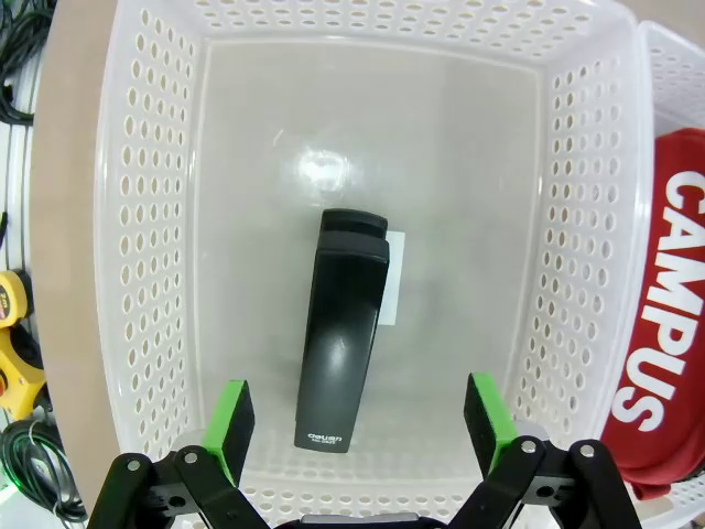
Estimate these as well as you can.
depth reading for the surface at [306, 162]: 196 mm
depth reading for the surface at [296, 39]: 182 mm
depth reading for the surface at [609, 406]: 146 mm
depth reading for the stapler seen at [339, 332]: 165 mm
